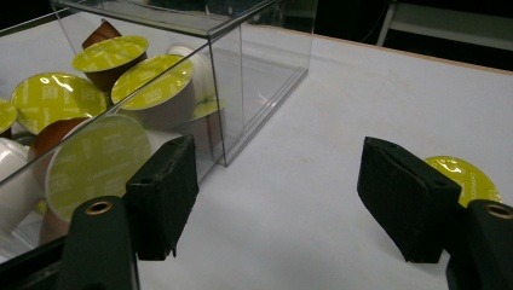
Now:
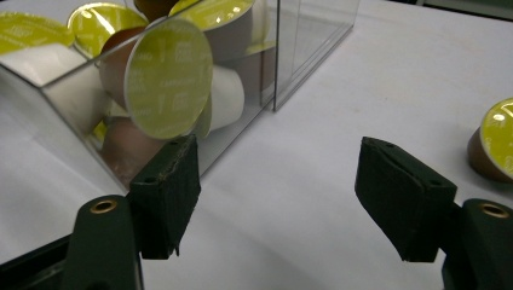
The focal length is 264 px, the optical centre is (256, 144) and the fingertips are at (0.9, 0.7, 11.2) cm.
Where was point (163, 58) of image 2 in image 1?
[89, 155]
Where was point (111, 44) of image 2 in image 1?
[41, 151]
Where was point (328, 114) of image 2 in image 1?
[278, 165]
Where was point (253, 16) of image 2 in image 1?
[195, 83]
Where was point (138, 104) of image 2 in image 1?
[63, 201]
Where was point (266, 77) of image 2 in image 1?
[214, 137]
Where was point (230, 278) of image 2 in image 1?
out of view
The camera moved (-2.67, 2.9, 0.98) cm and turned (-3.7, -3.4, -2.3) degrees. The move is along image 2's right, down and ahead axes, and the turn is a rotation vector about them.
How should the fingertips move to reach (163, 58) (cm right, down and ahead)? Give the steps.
Match in image 1: (89, 155)
Lens distortion: small
Without the rotation = (89, 155) rotated by (3.7, 3.4, 2.3) degrees = (110, 132)
Disparity in y = 132 - 58 = 74 px
Pixels from centre = 132 - 144 = -12 px
Depth = (focal length × move down - pixels from centre × move ahead) / disparity = (264 × 2.9 - (-12) × 0.98) / 74 = (765.6 - (-11.76)) / 74 = 777.36 / 74 = 10.5 cm
Right of the camera = (x - centre x) × depth / focal length = (163 - 256) × 10.5 / 264 = -3.7 cm
Down from the camera = (y - centre y) × depth / focal length = (58 - 144) × 10.5 / 264 = -3.4 cm
Offset = (right, down, depth) - fingertips = (-3.7, -3.4, 10.5) - (0.9, 0.7, 11.2) = (-4.6, -4.1, -0.7) cm
Would closing now pinch that exact spot? no
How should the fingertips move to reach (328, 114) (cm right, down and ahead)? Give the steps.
Match in image 1: (278, 165)
Lens distortion: small
Without the rotation = (278, 165) rotated by (3.7, 3.4, 2.3) degrees = (293, 149)
Disparity in x = 293 - 328 = -35 px
Pixels from centre = 293 - 256 = 37 px
Depth = (focal length × move right - pixels from centre × move ahead) / disparity = (264 × (-2.67) - 37 × 0.98) / (-35) = (-704.88 - 36.26) / (-35) = -741.14 / (-35) = 21.2 cm
Right of the camera = (x - centre x) × depth / focal length = (328 - 256) × 21.2 / 264 = 5.8 cm
Down from the camera = (y - centre y) × depth / focal length = (114 - 144) × 21.2 / 264 = -2.4 cm
Offset = (right, down, depth) - fingertips = (5.8, -2.4, 21.2) - (0.9, 0.7, 11.2) = (4.9, -3.1, 10.0) cm
Would closing now pinch that exact spot? no
